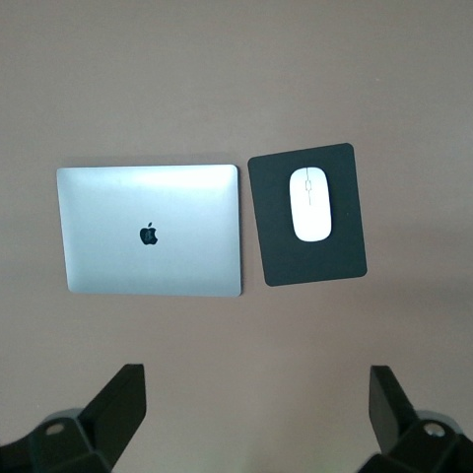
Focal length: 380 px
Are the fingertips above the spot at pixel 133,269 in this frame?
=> No
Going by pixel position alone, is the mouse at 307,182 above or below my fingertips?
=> Above
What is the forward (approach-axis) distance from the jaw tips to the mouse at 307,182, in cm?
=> 42.5 centimetres
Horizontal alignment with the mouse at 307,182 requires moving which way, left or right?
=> Right
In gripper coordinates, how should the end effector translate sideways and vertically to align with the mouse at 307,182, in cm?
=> Right 5.0 centimetres and up 11.3 centimetres
